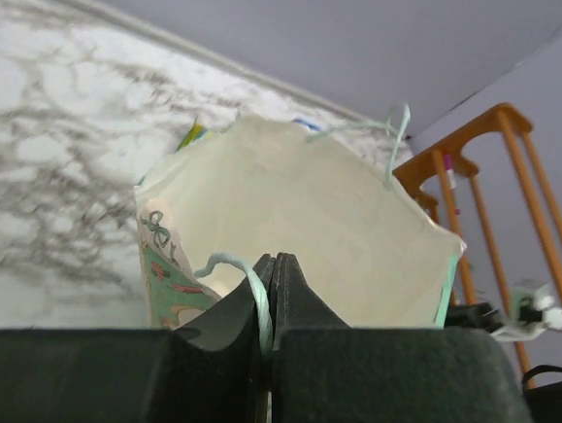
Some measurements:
[request] For this image, determine the depth of the spot at pixel (549, 322).
A) 0.094 m B) 0.320 m C) 0.174 m
[reply] B)
[request] In this picture, how far from the camera is the spot at pixel (95, 85)?
A) 0.547 m B) 1.991 m C) 1.043 m
[reply] A)
[request] Check: the spot at pixel (92, 17) nearer than 0.45 m to camera?
A) Yes B) No
[reply] B)
[request] Work out how far the spot at pixel (92, 149) is from the camera's viewpoint.
A) 0.504 m B) 1.848 m C) 3.536 m D) 0.966 m
[reply] A)
[request] What's the z-distance of the spot at pixel (83, 95) from the camera?
A) 0.530 m B) 1.092 m
[reply] A)
[request] Guess how far the spot at pixel (545, 251) is from the lens.
A) 0.510 m B) 0.785 m C) 0.332 m
[reply] A)
[request] From this vantage point, how far off is the spot at pixel (367, 20)?
A) 1.320 m B) 0.712 m C) 0.384 m D) 0.207 m
[reply] B)
[request] Let me check the distance from the spot at pixel (83, 95) to the spot at pixel (92, 149).
A) 0.047 m B) 0.085 m
[reply] B)
